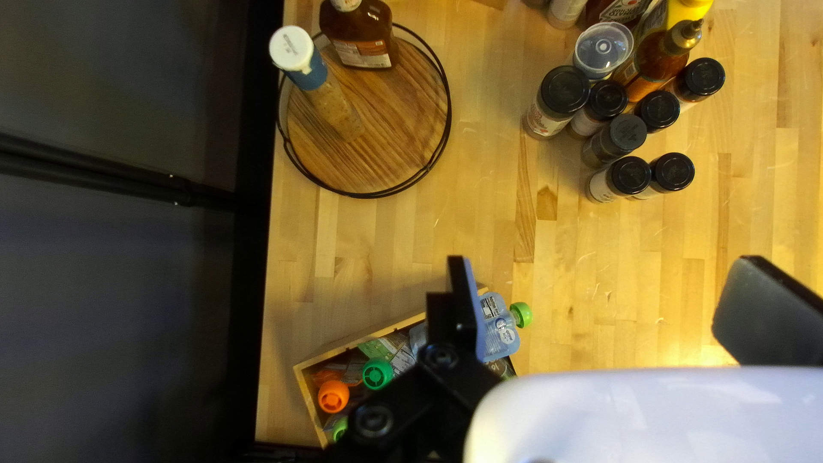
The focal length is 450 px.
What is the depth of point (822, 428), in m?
0.070
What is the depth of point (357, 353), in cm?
57.9
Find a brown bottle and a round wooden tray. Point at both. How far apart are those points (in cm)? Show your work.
Brown bottle: at (355, 19), depth ≈ 49.5 cm
Round wooden tray: at (370, 166), depth ≈ 62.7 cm
Gap in the image plane ≈ 14.0 cm
Depth gap = 62.7 − 49.5 = 13.2 cm
Straight-line distance = √(gap in the image plane² + depth gap²) = √(14.0² + 13.2²) = 19.2 cm
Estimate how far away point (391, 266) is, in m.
0.645
